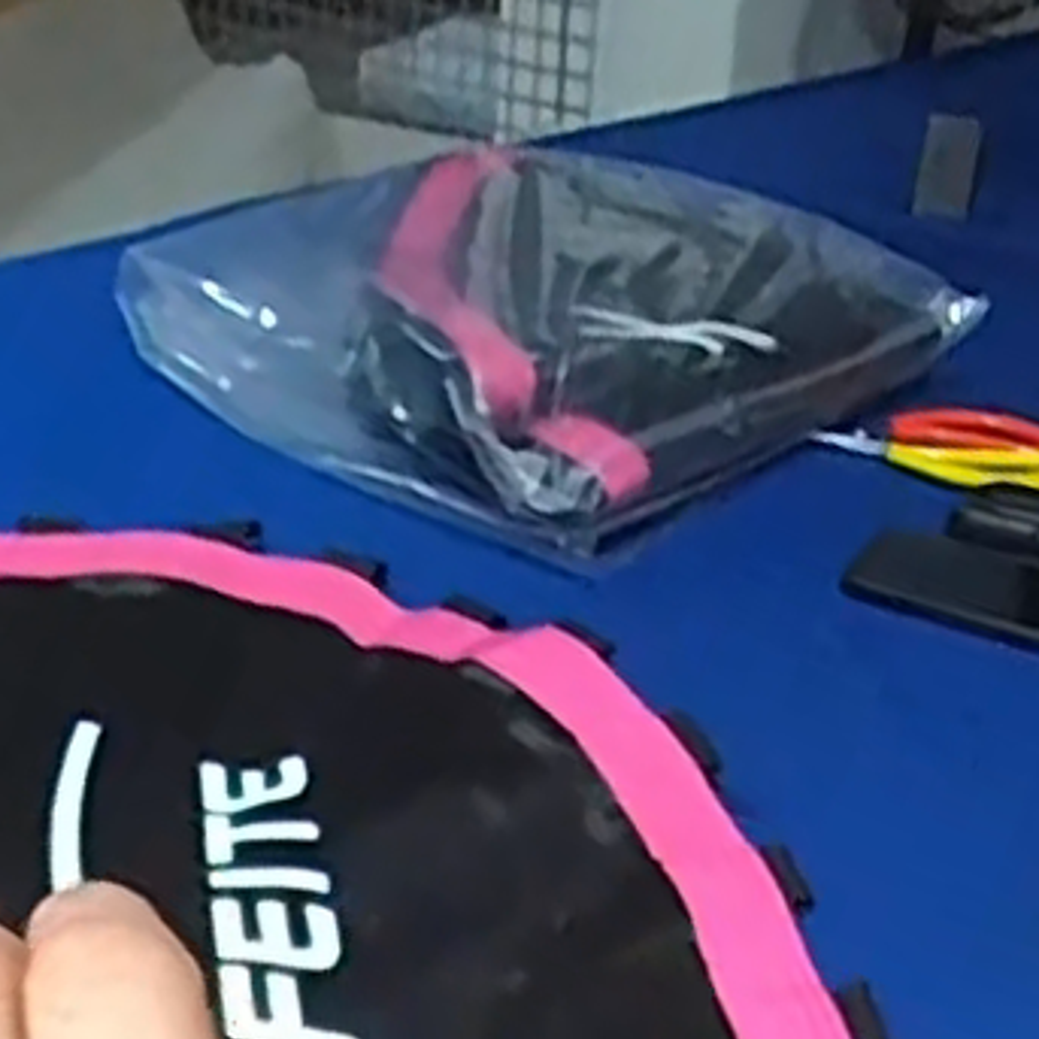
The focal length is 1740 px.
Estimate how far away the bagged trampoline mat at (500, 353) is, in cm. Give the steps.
Opposite edges: (119, 266), (983, 315)
Actual span ≈ 54.8 cm
Span in the image = √((983 - 119)² + (315 - 266)²) = 865 px
Depth = focal length × actual span / span in the image = 1740 × 54.8 / 865 = 110.2 cm
